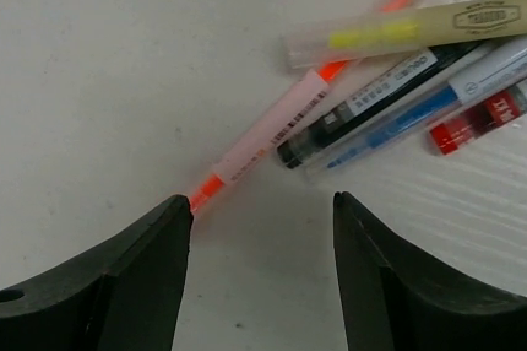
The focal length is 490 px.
Query: If I push the black pen located at (398, 88) from its right side, will it move away from the centre or toward the centre of the photo?
Result: Toward the centre.
Query: If the blue pen located at (422, 107) and the orange pen located at (288, 107) were swept leftward together in the camera's view, which of the orange pen located at (288, 107) or the blue pen located at (422, 107) would be at the back, liable to be bumped from behind?
Result: The blue pen.
Query: If this picture were projected onto a translucent screen, which side would the blue pen located at (422, 107) be on for someone watching from behind it: left or right?
Result: Left.
Query: To avoid crossing, the arm entering from the image's right edge should take which object, the orange pen located at (288, 107) or the beige marker located at (496, 21)?
Result: The beige marker.
Query: Starting from the centre of the picture, which direction leads toward the beige marker located at (496, 21), left or right?
Result: Right.
